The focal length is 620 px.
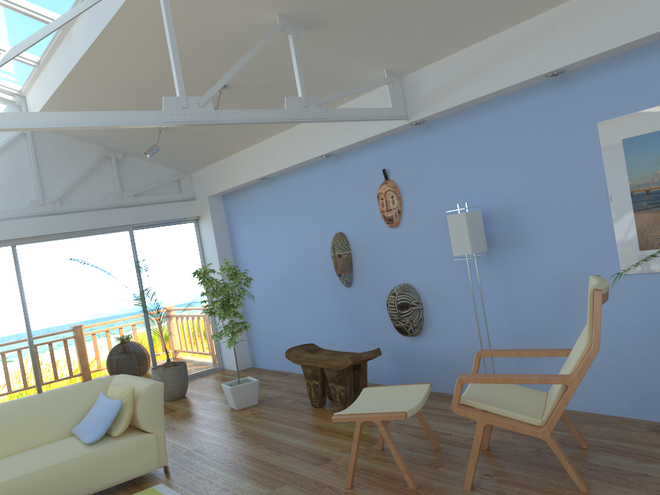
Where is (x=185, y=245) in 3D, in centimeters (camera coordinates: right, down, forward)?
(-185, -2, 785)

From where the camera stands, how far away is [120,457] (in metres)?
4.04

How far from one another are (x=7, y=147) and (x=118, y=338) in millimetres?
2435

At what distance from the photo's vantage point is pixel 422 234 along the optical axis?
200 inches

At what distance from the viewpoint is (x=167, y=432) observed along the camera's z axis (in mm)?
5384

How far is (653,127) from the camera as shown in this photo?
3.50 m

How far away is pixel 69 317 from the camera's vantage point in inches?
271

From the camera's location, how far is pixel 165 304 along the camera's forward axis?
7617 mm

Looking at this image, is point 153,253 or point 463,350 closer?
point 463,350

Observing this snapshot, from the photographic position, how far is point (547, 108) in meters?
4.02

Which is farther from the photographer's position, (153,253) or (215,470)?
(153,253)

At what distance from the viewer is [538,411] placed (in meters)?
3.31

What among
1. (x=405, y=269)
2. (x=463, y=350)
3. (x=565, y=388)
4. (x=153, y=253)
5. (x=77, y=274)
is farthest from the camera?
(x=153, y=253)

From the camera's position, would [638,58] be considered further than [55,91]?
No

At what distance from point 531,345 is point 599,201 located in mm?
1148

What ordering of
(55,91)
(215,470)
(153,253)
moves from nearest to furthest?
1. (215,470)
2. (55,91)
3. (153,253)

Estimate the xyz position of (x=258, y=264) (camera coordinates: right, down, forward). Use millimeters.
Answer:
(-851, 202, 7280)

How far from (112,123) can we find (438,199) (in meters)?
2.56

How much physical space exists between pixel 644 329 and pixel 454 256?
1.51m

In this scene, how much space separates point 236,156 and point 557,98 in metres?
3.88

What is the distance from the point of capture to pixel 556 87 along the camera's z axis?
395cm

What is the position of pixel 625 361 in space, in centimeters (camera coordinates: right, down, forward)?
(184, 71, 384)

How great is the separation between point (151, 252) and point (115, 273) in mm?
530
